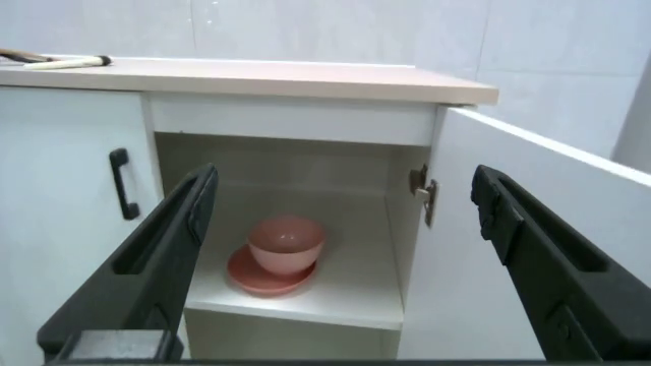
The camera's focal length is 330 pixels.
**How far does the bowl at (286, 243) lie from the point of view of this shot (centimetres)?**
64.4 centimeters.

**From the camera, how far is the spot at pixel (516, 170) (centimetres)?**
23.3 centimeters.

**Checking: how far is the spot at pixel (200, 315) from my camera right now (centimetres)?**
80.8 centimeters.

**Work out how far the spot at pixel (140, 107) is from the camera's viewpoint. Measure in centimetres.**
38.5 centimeters.

